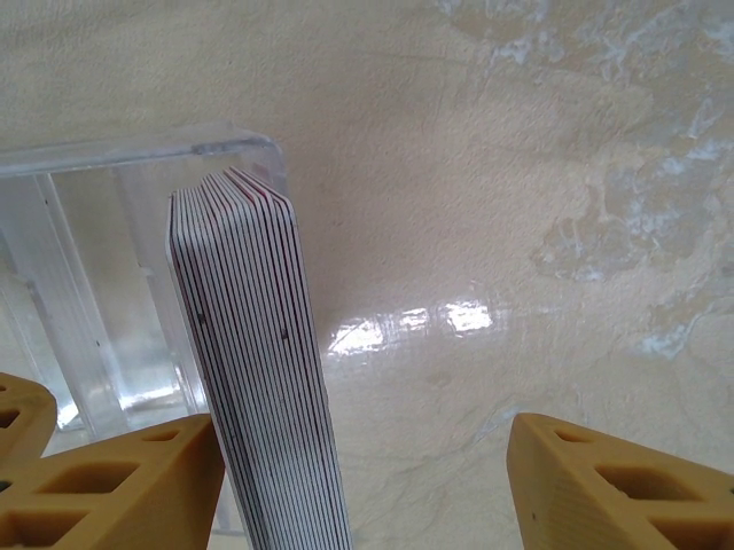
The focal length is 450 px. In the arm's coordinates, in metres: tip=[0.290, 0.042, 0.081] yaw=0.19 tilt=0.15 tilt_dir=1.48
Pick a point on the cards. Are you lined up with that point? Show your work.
Cards: pixel (258, 367)
Spot straight below the gripper: (360, 301)
Error right in the image ≈ -0.019 m
Error up in the image ≈ 0.022 m (measured in the arm's xy plane; from this camera angle, the point appears below the landing spot)
Image right, in the arm's axes = (cos(yaw), sin(yaw)) = (cos(0.19), sin(0.19)) = (0.982, 0.189)
Image up, in the arm's axes = (-sin(yaw), cos(yaw)) = (-0.189, 0.982)
Move = error right · image right + error up · image up = -0.019 · (0.982, 0.189) + 0.022 · (-0.189, 0.982) = (-0.023, 0.018) m
Goal = tip + move = (0.290, 0.042) + (-0.023, 0.018) = (0.267, 0.060) m
Length of the move = √((-0.023)² + 0.018²) = 0.029 m
Lined up (within 0.02 m)? 0.029 ≥ 0.02, so no
